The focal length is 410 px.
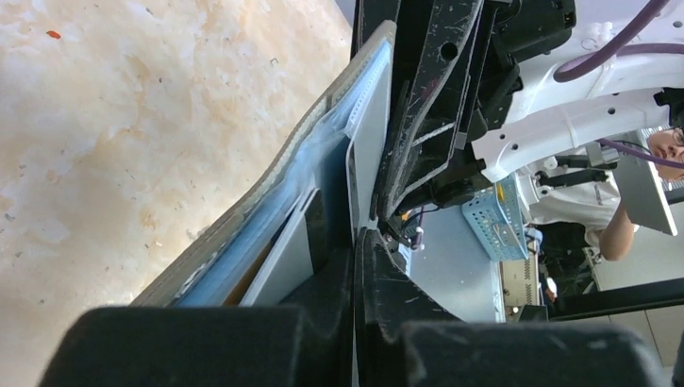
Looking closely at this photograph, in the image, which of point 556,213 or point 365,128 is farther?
point 556,213

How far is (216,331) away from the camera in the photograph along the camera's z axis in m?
0.034

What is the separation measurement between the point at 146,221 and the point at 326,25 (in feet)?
1.433

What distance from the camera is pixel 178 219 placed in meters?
0.293

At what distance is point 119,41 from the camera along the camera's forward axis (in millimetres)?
294

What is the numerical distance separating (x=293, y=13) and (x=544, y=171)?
47.78 inches

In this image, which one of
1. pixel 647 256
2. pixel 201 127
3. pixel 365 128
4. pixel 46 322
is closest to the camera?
pixel 365 128

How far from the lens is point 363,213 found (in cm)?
15.0

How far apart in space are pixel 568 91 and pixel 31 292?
39.8 centimetres

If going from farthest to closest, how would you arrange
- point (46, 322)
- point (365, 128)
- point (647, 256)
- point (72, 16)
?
1. point (647, 256)
2. point (72, 16)
3. point (46, 322)
4. point (365, 128)

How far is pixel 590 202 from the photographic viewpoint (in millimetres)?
1501

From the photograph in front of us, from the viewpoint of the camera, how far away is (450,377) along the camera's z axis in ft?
0.103

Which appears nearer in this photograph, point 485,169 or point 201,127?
point 201,127

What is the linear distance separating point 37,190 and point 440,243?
2.008 ft

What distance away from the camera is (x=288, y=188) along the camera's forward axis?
0.091 m

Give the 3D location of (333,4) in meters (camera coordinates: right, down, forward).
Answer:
(-0.013, -0.301, 0.643)

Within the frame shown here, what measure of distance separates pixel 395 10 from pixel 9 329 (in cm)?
23.5

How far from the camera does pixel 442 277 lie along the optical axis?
683mm

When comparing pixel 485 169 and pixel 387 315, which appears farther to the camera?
pixel 485 169

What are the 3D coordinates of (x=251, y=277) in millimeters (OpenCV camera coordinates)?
(-18, 17, 83)

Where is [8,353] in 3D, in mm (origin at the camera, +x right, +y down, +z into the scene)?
(-154, 74, 196)

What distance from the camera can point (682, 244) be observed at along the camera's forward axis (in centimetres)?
380.8

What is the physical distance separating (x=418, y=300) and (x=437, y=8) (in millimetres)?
145
